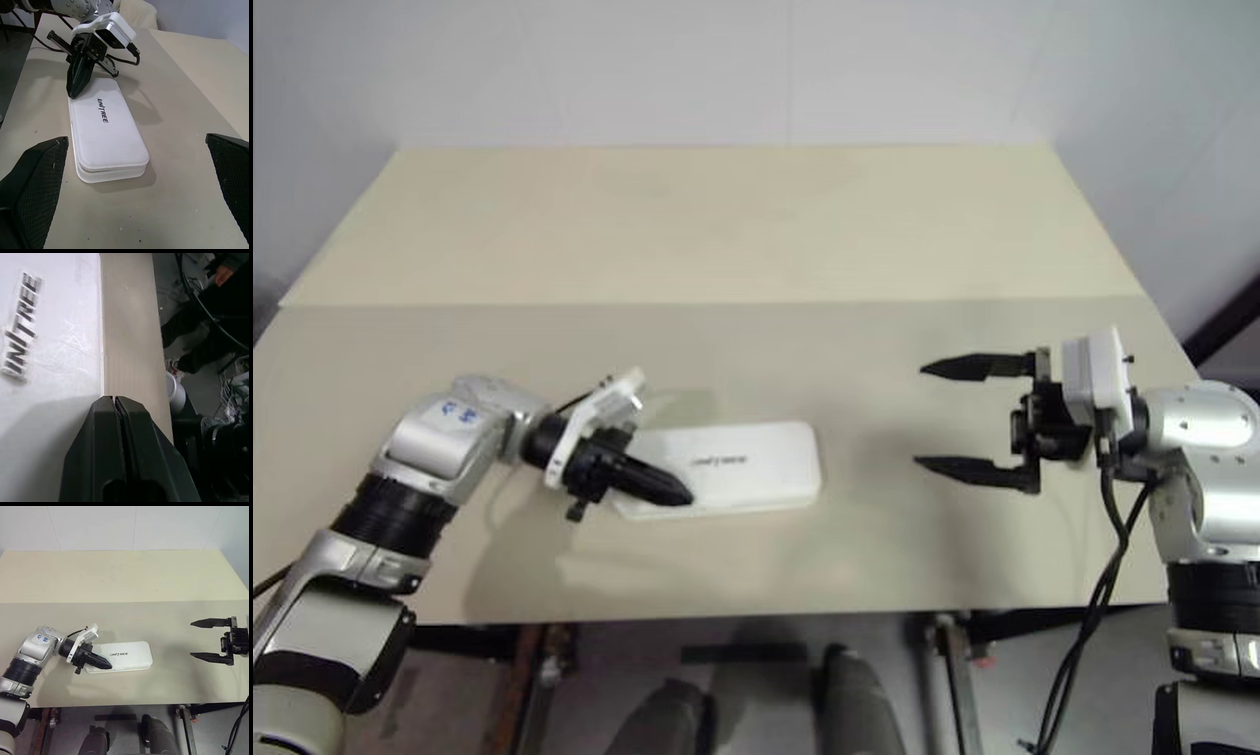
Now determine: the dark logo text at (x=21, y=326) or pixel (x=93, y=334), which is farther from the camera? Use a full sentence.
Ranking the dark logo text at (x=21, y=326) and pixel (x=93, y=334) by depth, the farther comes out as pixel (x=93, y=334).
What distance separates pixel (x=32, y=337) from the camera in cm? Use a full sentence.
The camera's distance to pixel (x=32, y=337) comes out to 9.6 cm.
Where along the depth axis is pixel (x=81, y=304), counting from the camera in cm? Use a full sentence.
The camera sees pixel (x=81, y=304) at a depth of 12.8 cm.
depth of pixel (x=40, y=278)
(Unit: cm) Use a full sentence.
Pixel (x=40, y=278) has a depth from the camera of 11.1 cm.
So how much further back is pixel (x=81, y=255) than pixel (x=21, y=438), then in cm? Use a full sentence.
How much farther pixel (x=81, y=255) is than pixel (x=21, y=438) from the camera: 6.5 cm.
